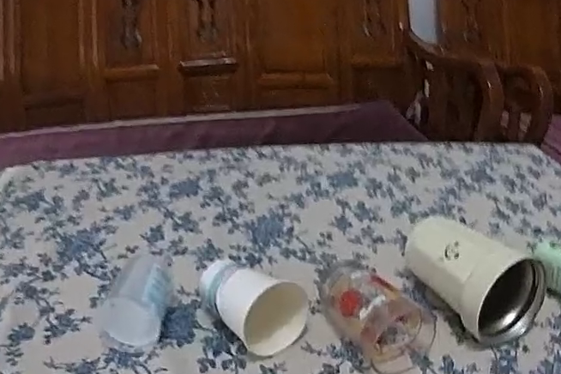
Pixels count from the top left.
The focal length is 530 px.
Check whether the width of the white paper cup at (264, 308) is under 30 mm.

Nope

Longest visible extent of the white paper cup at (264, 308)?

99 mm

